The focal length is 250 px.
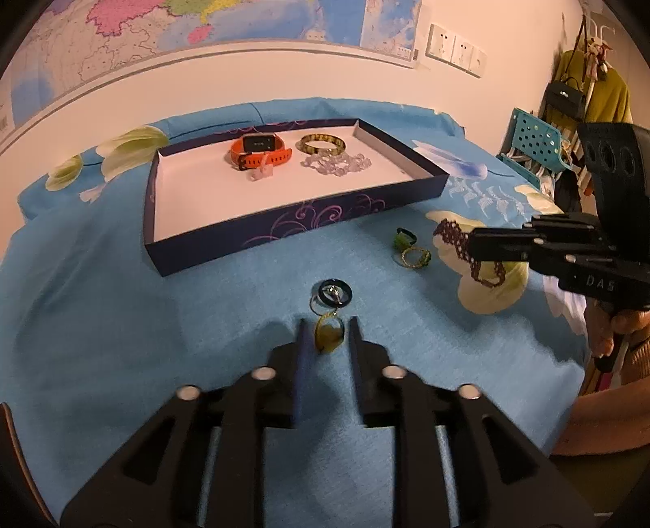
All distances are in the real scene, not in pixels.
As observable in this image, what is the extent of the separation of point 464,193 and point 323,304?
0.257 meters

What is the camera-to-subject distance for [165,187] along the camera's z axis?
22.1 cm

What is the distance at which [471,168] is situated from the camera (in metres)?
0.346

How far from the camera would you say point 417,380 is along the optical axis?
0.073 m

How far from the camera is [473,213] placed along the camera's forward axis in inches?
10.15

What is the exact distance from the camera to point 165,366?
112mm

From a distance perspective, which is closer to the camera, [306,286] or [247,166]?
[306,286]

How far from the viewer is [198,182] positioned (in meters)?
0.232

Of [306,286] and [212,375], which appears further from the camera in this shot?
[306,286]

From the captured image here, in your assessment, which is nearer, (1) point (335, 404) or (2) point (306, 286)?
(1) point (335, 404)

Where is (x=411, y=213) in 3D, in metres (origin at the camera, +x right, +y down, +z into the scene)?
(0.084, -0.048, 0.236)

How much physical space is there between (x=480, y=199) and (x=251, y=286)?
0.307 meters

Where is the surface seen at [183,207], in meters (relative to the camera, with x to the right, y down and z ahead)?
(-0.134, -0.050, 0.203)

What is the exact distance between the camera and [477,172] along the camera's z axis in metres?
0.346

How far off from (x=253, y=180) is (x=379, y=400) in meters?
0.233

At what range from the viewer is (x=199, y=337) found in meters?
0.129

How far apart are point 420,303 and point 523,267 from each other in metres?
0.149

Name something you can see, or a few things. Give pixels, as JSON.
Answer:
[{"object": "green ring", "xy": [327, 337]}]
